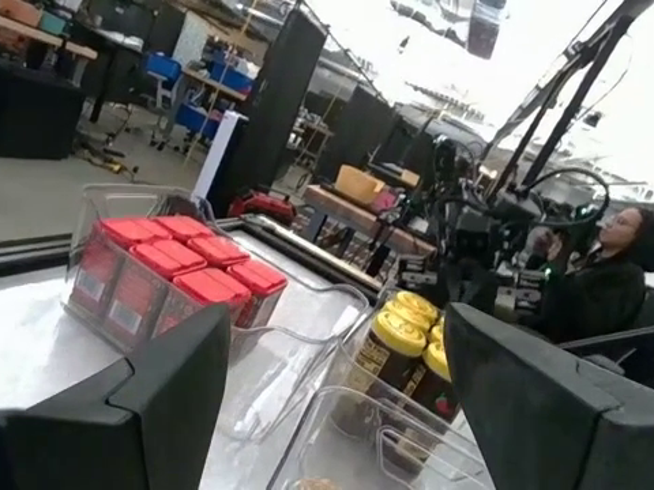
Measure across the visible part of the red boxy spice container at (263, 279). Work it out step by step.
True size ≈ 6.5 cm
Opposite edges: (255, 261), (264, 324)
Size in the image = √((264 - 255)² + (324 - 261)²) = 64 px
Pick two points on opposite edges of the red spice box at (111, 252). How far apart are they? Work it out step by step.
True size ≈ 9.6 cm
Opposite edges: (69, 299), (143, 219)
Size in the image = √((143 - 69)² + (299 - 219)²) = 109 px
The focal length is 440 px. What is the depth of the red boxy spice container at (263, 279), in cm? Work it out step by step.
Distance = focal length · true size / size in the image = 440 · 6.5 / 64 = 44.7 cm
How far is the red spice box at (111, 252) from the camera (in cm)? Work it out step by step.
Distance = focal length · true size / size in the image = 440 · 9.6 / 109 = 38.8 cm
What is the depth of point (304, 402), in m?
0.421
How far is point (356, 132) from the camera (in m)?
4.062
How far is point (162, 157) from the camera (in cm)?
514.8
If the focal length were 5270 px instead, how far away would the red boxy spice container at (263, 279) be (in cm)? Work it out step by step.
Distance = focal length · true size / size in the image = 5270 · 6.5 / 64 = 535.2 cm
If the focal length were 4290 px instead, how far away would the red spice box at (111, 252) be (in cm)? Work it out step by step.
Distance = focal length · true size / size in the image = 4290 · 9.6 / 109 = 377.8 cm
